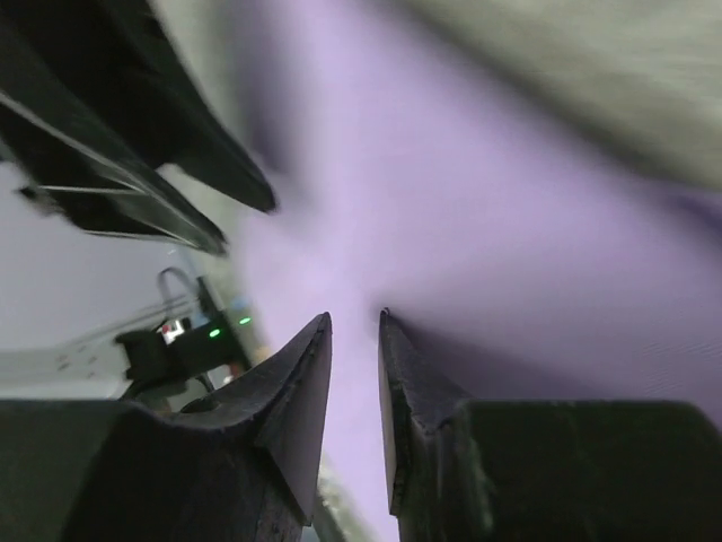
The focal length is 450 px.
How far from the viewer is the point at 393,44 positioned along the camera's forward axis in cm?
13.3

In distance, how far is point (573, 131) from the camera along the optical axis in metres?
0.098

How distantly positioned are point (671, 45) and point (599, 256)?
42mm

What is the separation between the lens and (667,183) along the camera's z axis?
8.7cm

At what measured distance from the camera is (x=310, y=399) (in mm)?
113

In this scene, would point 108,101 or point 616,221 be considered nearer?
point 616,221

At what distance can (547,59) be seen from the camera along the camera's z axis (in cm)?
10.2

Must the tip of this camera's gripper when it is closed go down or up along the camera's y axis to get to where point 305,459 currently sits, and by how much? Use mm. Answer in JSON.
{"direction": "down", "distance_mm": 28}

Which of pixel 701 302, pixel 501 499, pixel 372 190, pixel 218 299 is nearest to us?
pixel 501 499

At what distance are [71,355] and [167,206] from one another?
0.409m

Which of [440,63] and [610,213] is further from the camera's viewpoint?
[440,63]

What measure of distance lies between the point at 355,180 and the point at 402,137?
0.106 ft

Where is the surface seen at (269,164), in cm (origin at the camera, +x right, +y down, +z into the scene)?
(-4.8, -5.0, 21.2)

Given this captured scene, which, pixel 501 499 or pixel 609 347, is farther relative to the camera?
pixel 609 347

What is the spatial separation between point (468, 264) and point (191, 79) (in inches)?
5.16

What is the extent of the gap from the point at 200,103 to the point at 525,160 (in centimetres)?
12.9

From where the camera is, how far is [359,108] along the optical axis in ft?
0.504

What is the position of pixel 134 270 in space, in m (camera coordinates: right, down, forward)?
(-0.431, 0.003, 0.809)

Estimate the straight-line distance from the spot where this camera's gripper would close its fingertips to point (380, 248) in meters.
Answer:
0.030

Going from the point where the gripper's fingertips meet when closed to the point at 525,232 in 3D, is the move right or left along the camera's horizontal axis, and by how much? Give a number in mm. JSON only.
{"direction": "right", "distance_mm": 43}

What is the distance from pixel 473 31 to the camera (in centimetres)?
11.4

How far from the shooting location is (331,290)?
0.203 m

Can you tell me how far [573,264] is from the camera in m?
0.100

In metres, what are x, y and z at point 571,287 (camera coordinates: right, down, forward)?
(0.046, 0.004, 0.102)

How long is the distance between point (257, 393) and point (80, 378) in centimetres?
47.9

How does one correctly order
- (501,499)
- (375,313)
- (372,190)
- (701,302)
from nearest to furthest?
(501,499) → (701,302) → (372,190) → (375,313)

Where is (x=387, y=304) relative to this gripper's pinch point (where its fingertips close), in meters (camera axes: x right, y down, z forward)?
(0.012, -0.005, 0.020)
